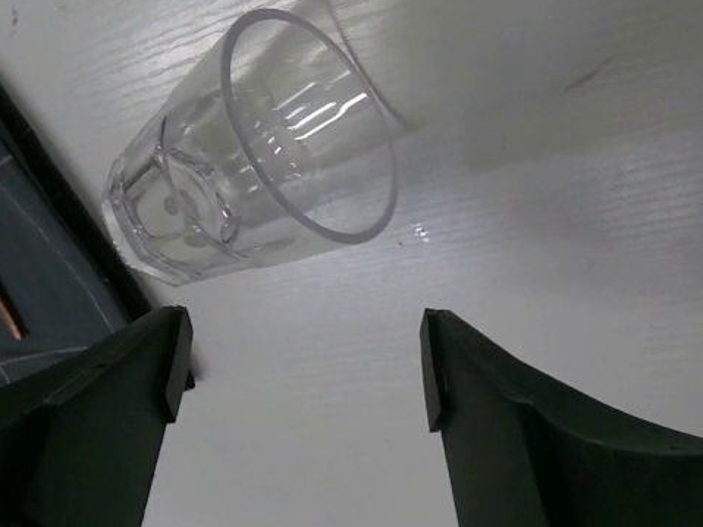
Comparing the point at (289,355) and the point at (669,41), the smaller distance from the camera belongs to the point at (669,41).
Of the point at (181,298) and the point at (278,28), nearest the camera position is the point at (278,28).
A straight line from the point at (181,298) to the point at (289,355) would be 2 inches long.
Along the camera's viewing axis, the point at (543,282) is 7 inches out.
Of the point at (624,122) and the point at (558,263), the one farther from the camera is the point at (558,263).
